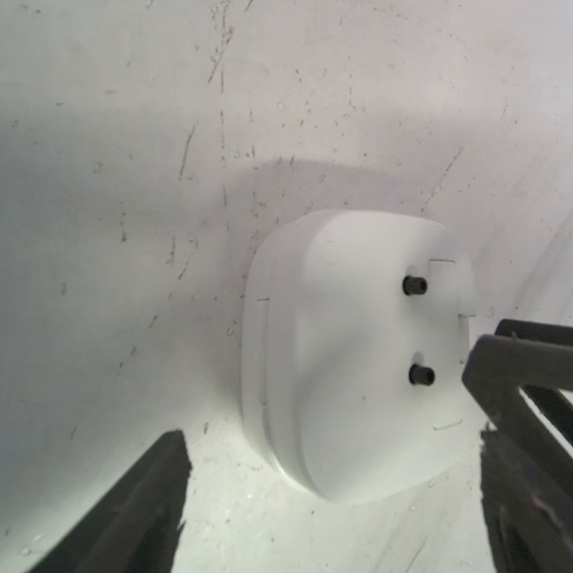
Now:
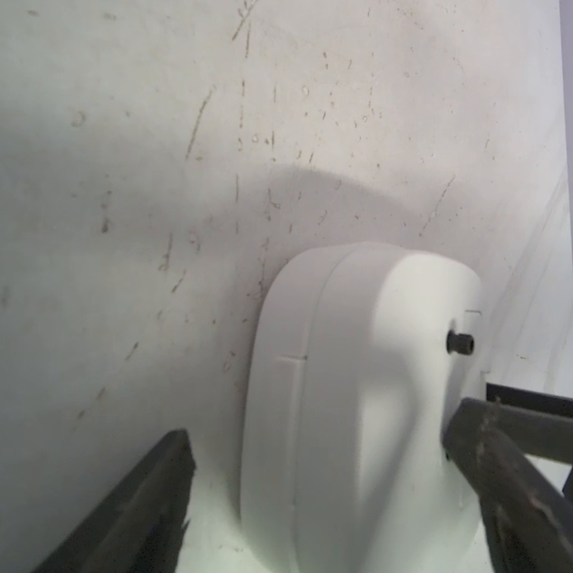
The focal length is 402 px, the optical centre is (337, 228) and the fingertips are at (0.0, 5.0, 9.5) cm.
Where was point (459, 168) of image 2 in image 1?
[468, 140]
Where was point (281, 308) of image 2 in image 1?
[255, 274]
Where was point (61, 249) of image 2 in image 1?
[96, 255]
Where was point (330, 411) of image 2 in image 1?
[280, 337]
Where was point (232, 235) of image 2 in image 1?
[224, 232]
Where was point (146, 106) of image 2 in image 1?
[144, 148]
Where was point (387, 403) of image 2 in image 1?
[324, 330]
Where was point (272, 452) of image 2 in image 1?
[254, 376]
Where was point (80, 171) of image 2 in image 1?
[102, 202]
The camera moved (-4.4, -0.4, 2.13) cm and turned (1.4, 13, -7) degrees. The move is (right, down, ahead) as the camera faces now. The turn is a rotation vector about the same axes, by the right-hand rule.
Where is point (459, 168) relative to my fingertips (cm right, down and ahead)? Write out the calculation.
Match in image 1: (468, 140)
Lens distortion: small
Without the rotation = (468, 140) rotated by (-1.4, -13, 7) degrees = (381, 165)
Disparity in x = 381 - 459 = -78 px
Pixels from centre = 381 - 337 = 44 px
Depth = (focal length * move right - pixels from centre * move ahead) / disparity = (402 * (-4.4) - 44 * 2.13) / (-78) = (-1768.8 - 93.72) / (-78) = -1862.52 / (-78) = 23.9 cm
Right of the camera ≈ 7.2 cm
Down from the camera ≈ -3.3 cm
Offset = (right, down, depth) - fingertips = (7.2, -3.3, 23.9) - (0.0, 5.0, 9.5) = (7.2, -8.3, 14.4) cm
Would closing now pinch that exact spot? no
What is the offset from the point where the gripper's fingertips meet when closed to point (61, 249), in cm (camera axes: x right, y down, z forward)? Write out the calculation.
Match in image 1: (96, 255)
Lens distortion: small
Without the rotation = (96, 255) rotated by (-1.4, -13, 7) degrees = (-53, 229)
Disparity in x = -53 - 61 = -114 px
Pixels from centre = -53 - 337 = -390 px
Depth = (focal length * move right - pixels from centre * move ahead) / disparity = (402 * (-4.4) - (-390) * 2.13) / (-114) = (-1768.8 - (-830.7)) / (-114) = -938.1 / (-114) = 8.2 cm
Right of the camera = (x - centre x) * depth / focal length = (61 - 337) * 8.2 / 402 = -5.6 cm
Down from the camera = (y - centre y) * depth / focal length = (249 - 228) * 8.2 / 402 = 0.4 cm
Offset = (right, down, depth) - fingertips = (-5.6, 0.4, 8.2) - (0.0, 5.0, 9.5) = (-5.6, -4.6, -1.3) cm
Would closing now pinch that exact spot? no
